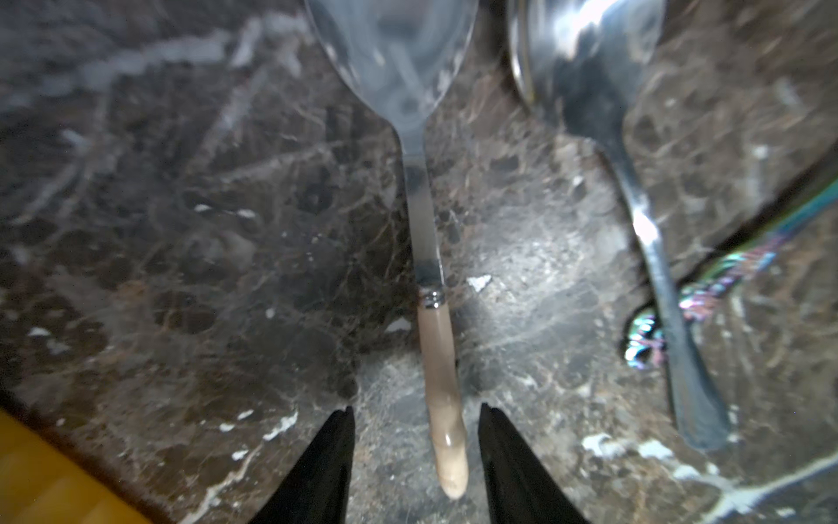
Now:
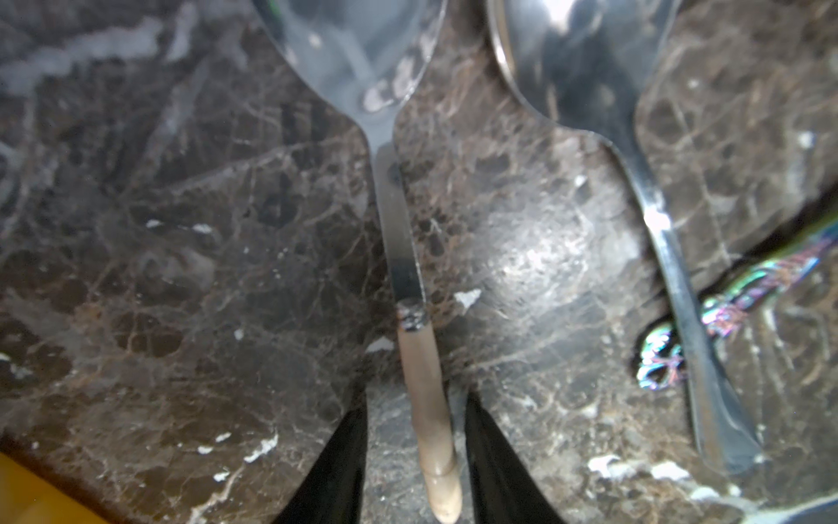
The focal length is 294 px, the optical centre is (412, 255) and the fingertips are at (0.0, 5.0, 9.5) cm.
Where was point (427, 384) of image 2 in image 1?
[441, 360]
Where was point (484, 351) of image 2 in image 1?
[491, 332]
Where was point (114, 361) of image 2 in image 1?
[149, 338]
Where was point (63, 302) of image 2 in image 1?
[109, 280]
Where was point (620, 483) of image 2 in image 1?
[611, 462]
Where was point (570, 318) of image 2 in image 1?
[568, 303]
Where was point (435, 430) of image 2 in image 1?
[447, 402]
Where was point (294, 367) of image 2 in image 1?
[319, 345]
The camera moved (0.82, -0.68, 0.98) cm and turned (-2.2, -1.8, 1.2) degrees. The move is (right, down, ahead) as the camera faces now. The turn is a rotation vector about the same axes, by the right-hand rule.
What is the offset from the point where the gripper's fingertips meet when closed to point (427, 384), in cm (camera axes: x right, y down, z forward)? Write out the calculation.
In image 1: (441, 360)
Lens distortion: small
Corrected for the turn = (441, 360) rotated by (2.2, 1.8, -1.2) degrees = (452, 347)
Parallax in y = 347 - 384 = -37 px
Pixels from centre = 347 - 255 = 92 px
Depth = (focal length × move down - pixels from centre × move ahead) / parallax = (294 × (-0.68) - 92 × 0.98) / (-37) = (-199.92 - 90.16) / (-37) = -290.08 / (-37) = 7.8 cm
Right of the camera ≈ 0.4 cm
Down from the camera ≈ 3.2 cm
From the fingertips = (right, down, depth) - fingertips = (0.4, 3.2, 7.8) - (0.0, 5.0, 9.5) = (0.4, -1.8, -1.7) cm
Between the fingers? no
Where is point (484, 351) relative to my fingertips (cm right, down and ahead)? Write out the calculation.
In image 1: (491, 332)
Lens distortion: small
Corrected for the turn = (491, 332) rotated by (2.2, 1.8, -1.2) degrees = (502, 319)
Parallax in y = 319 - 351 = -32 px
Pixels from centre = 319 - 255 = 64 px
Depth = (focal length × move down - pixels from centre × move ahead) / parallax = (294 × (-0.68) - 64 × 0.98) / (-32) = (-199.92 - 62.72) / (-32) = -262.64 / (-32) = 8.2 cm
Right of the camera ≈ 2.0 cm
Down from the camera ≈ 2.5 cm
From the fingertips = (right, down, depth) - fingertips = (2.0, 2.5, 8.2) - (0.0, 5.0, 9.5) = (2.0, -2.5, -1.3) cm
Between the fingers? no
